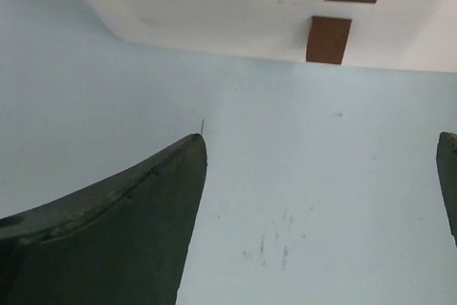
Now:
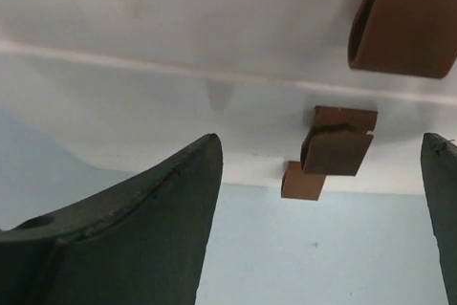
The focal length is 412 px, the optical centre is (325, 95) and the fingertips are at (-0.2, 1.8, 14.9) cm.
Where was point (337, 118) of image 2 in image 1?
out of view
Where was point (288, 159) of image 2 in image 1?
[312, 13]
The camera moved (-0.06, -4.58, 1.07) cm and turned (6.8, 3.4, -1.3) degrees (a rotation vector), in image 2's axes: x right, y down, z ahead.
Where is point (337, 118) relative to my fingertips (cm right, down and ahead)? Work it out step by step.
Same point in image 1: out of view, so can't triangulate
Depth: about 12.6 cm
Right of the camera = (x - centre x) * depth / focal length = (337 - 325) * 12.6 / 412 = 0.4 cm
Down from the camera = (y - centre y) * depth / focal length = (118 - 95) * 12.6 / 412 = 0.7 cm
Offset = (right, down, depth) - fingertips = (0.4, 0.7, 12.6) - (-0.2, 1.8, 14.9) = (0.6, -1.1, -2.3) cm
If I closed now, would that point be between the fingertips? no
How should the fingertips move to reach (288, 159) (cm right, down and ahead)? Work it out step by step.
Same point in image 1: (312, 13)
Lens distortion: small
Corrected for the turn = (312, 13) rotated by (-6.8, -3.4, 1.3) degrees = (289, 62)
Shift in y = 62 - 159 = -97 px
Pixels from centre = 62 - 95 = -33 px
Depth = (focal length * move down - pixels from centre * move ahead) / shift = (412 * (-4.58) - (-33) * 1.07) / (-97) = (-1886.96 - (-35.31)) / (-97) = -1851.65 / (-97) = 19.1 cm
Right of the camera = (x - centre x) * depth / focal length = (288 - 325) * 19.1 / 412 = -1.7 cm
Down from the camera = (y - centre y) * depth / focal length = (159 - 95) * 19.1 / 412 = 3.0 cm
Offset = (right, down, depth) - fingertips = (-1.7, 3.0, 19.1) - (-0.2, 1.8, 14.9) = (-1.5, 1.2, 4.2) cm
If I closed now, would that point be between the fingertips? no
